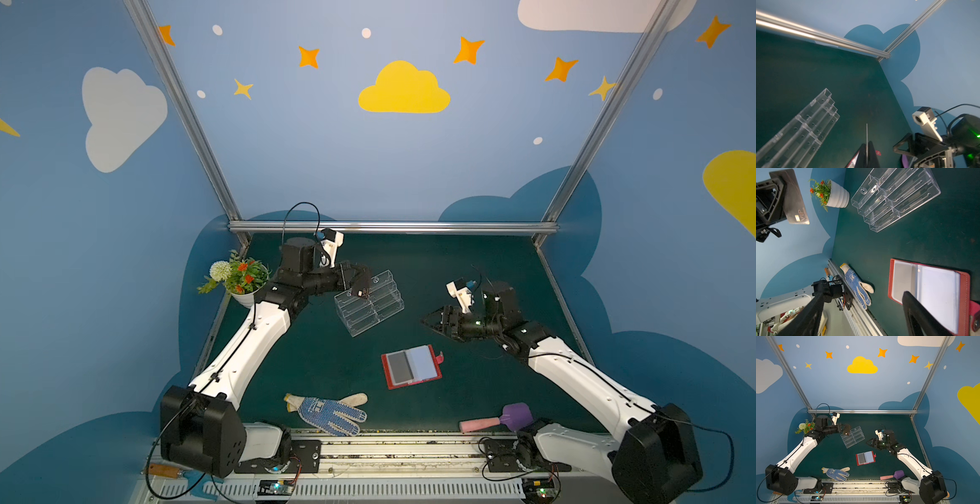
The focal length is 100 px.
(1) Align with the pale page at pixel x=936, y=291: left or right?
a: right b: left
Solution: a
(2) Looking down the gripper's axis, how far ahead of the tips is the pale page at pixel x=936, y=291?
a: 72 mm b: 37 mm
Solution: a
